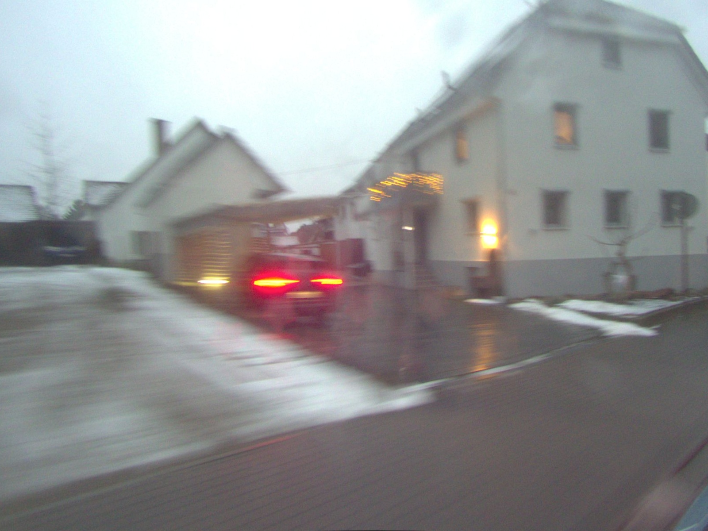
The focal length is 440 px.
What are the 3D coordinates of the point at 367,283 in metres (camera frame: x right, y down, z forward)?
(0.61, 0.74, 19.16)

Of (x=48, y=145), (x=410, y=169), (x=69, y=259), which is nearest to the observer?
(x=410, y=169)

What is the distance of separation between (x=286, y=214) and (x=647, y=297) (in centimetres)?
1037

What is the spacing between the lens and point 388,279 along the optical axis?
19.2 metres

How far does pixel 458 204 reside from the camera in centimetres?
1556

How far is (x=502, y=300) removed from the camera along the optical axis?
12.7 m

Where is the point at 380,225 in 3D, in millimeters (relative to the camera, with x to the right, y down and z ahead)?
(1223, -1755, 19837)

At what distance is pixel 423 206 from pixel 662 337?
1141cm

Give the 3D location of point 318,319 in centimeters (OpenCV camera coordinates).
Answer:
(-79, 120, 1022)

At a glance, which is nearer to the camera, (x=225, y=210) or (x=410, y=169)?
(x=225, y=210)

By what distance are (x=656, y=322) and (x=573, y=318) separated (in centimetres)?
164

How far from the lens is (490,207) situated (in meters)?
13.7

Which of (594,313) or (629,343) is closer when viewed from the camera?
(629,343)

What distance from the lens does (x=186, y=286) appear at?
1101cm

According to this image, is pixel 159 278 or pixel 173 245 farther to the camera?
pixel 159 278

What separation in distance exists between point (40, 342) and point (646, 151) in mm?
16781

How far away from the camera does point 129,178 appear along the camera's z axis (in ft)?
64.2

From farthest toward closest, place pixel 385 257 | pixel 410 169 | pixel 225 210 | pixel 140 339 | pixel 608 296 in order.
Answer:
1. pixel 385 257
2. pixel 410 169
3. pixel 608 296
4. pixel 225 210
5. pixel 140 339

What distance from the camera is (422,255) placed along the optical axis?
1896 cm

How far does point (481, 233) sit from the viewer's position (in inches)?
561

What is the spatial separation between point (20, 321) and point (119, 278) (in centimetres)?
579

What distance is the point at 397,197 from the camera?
16.9 meters

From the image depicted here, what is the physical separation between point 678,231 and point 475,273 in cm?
710
